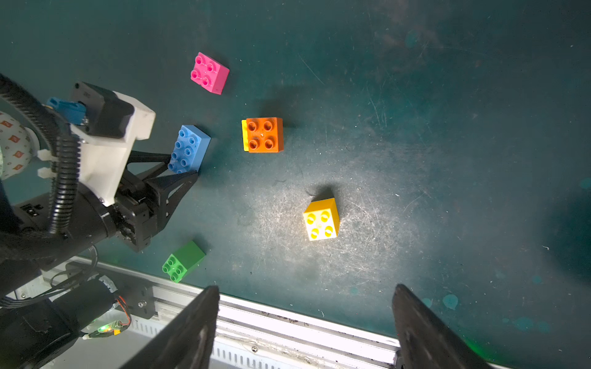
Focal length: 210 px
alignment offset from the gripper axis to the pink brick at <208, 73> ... Left 112 millimeters, up 85 millimeters
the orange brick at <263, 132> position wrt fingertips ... Left 37 millimeters, up 37 millimeters, forward 140 millimeters
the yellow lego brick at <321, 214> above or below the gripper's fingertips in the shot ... Above
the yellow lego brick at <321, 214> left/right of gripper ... Right
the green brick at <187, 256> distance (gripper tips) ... 276 millimeters
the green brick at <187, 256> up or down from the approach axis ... Down
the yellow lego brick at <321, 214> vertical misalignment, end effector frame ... Down 42 millimeters
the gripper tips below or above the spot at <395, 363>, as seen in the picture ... Above
